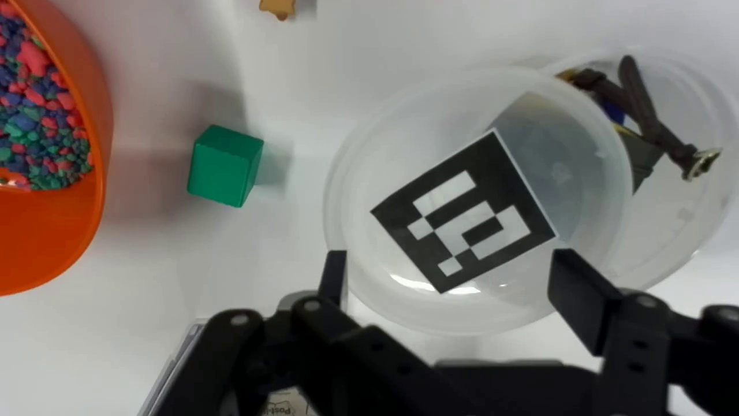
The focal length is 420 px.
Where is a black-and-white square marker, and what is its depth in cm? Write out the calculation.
Position in the image: (463, 218)
Edges: (406, 252), (525, 182)
Span in pixels = sqrt((525 - 406)^2 + (252 - 182)^2) = 138 px
True span: about 5.9 cm
Depth = focal length * true span / span in pixels = 420 * 5.9 / 138 = 18.0 cm
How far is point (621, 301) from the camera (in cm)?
12.1
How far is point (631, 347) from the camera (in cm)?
9.2
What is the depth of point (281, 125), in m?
0.234
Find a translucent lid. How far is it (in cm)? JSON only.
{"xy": [509, 104], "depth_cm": 15.6}
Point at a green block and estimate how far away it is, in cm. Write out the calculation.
Position in the image: (227, 151)
Edges: (213, 200), (234, 131)
Span in pixels = sqrt((234 - 213)^2 + (200 - 131)^2) = 72 px
True span: about 3.9 cm
Depth = focal length * true span / span in pixels = 420 * 3.9 / 72 = 22.8 cm
